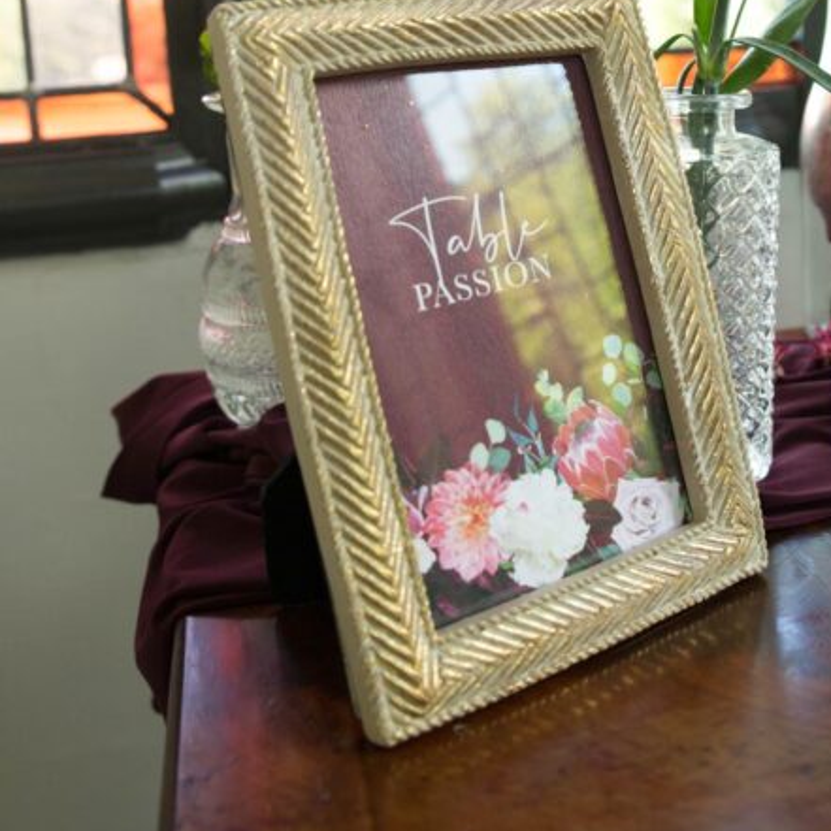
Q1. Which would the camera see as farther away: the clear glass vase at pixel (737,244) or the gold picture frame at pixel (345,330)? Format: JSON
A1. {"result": "clear glass vase"}

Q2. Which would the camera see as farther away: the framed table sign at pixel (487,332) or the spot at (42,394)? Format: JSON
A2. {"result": "spot at (42,394)"}

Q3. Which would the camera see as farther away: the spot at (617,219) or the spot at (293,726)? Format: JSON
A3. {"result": "spot at (617,219)"}

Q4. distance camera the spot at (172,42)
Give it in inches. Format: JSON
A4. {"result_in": 36.4}

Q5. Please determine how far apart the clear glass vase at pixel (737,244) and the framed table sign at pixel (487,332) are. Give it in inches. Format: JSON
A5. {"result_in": 5.4}

